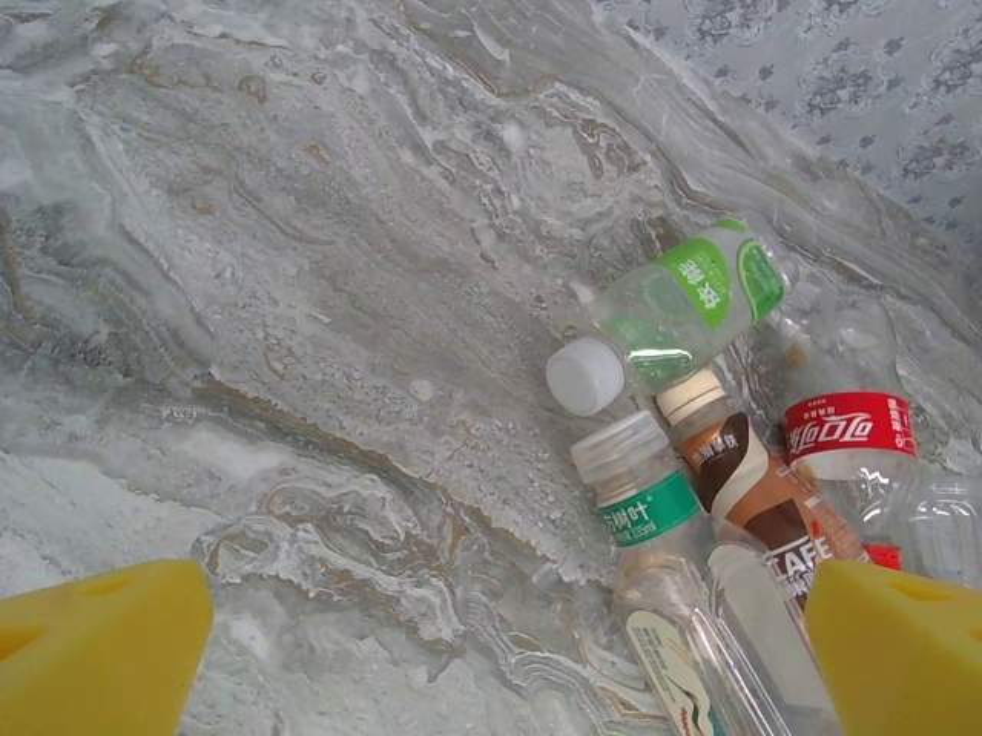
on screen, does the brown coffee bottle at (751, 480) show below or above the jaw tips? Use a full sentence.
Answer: In the image, the brown coffee bottle at (751, 480) is above the jaw tips.
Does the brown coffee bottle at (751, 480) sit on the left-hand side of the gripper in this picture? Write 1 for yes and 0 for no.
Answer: 0
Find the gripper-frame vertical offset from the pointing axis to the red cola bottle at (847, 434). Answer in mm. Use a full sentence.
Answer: The TCP, moving up or down in the gripper's own frame to center on the red cola bottle at (847, 434), needs to go 90 mm down.
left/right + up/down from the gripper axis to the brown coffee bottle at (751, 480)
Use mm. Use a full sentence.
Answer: The sideways and vertical offset from the gripper's axis to the brown coffee bottle at (751, 480) is 114 mm to the right and 96 mm down.
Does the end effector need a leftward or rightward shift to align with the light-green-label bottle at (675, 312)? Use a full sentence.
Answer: From the hand's current position, the light-green-label bottle at (675, 312) is to the right.
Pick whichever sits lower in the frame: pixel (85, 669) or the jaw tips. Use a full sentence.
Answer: In the frame, pixel (85, 669) appears lower than the jaw tips.
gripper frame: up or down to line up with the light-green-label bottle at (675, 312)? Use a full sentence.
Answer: In the gripper's own frame, pointing straight at the light-green-label bottle at (675, 312) requires the gripper to move down.
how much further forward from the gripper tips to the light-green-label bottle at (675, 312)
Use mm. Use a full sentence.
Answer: The remaining forward travel before the fingers are even with the light-green-label bottle at (675, 312) is 189 mm.
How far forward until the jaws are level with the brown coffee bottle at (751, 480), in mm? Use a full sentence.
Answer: Along the tool axis, the brown coffee bottle at (751, 480) sits beyond the tool tip by 162 mm.
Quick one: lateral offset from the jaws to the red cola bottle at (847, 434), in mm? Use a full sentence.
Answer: For the fingers to line up with the red cola bottle at (847, 434), the hand should shift 175 mm to the right.
